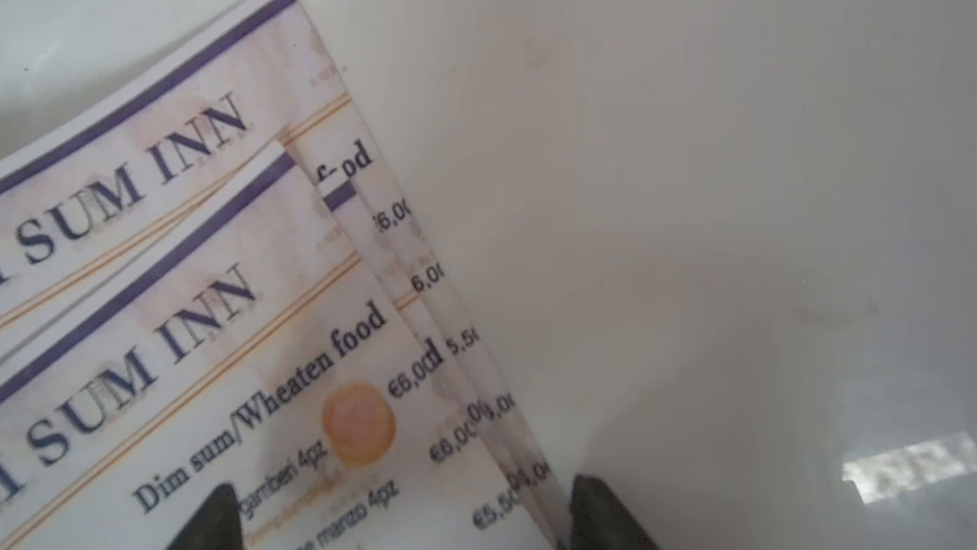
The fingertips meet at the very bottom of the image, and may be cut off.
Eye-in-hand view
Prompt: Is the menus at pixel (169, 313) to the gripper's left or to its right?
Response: Easy: left.

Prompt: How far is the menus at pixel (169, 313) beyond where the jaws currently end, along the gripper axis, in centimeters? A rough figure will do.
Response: 2 cm.

